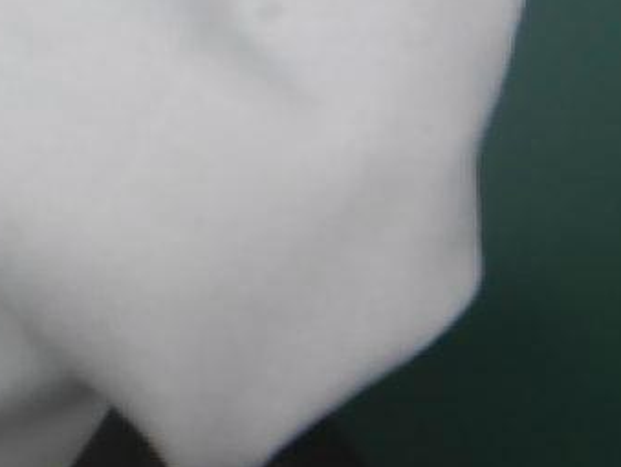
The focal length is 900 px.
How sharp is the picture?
Blurry, with little fine detail.
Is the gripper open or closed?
Can't tell; it isn't clearly visible.
I need the depth offset of point (471, 387) relative to the point at (83, 154), please. A rough figure will do.
That's about 9 cm.
Could you work out the distance between the point at (83, 154) and point (471, 387)? A rough figure will do.
It's about 11 cm.
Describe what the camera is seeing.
A pale grey or white piece of what looks like soft fabric fills most of the view, with a few gentle folds. Behind it on the right is a plain dark green background, and there are small dark areas along the bottom edge.
I'd like to know how much farther point (555, 218) is than point (108, 427) from where the camera is. A rough figure will do.
Looks like 8 cm.
